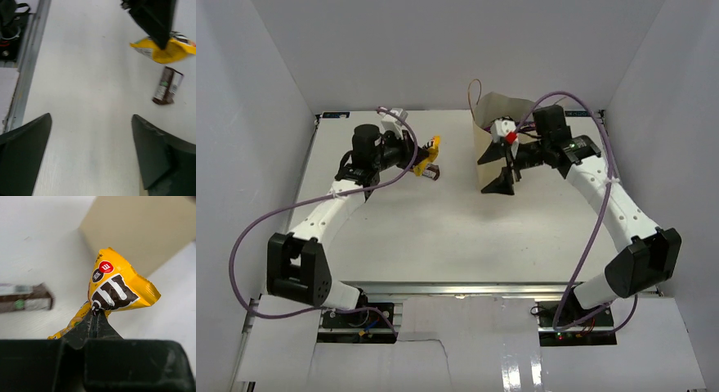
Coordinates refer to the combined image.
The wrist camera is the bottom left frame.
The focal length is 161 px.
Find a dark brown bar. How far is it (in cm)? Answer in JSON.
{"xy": [14, 297], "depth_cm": 30.3}
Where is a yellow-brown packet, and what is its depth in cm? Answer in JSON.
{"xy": [116, 288], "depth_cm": 12.4}
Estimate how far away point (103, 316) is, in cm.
12.1
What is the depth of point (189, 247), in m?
0.605
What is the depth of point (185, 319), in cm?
49.0
